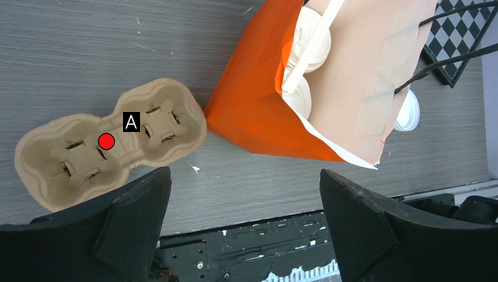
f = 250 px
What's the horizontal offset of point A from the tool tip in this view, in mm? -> left by 170 mm
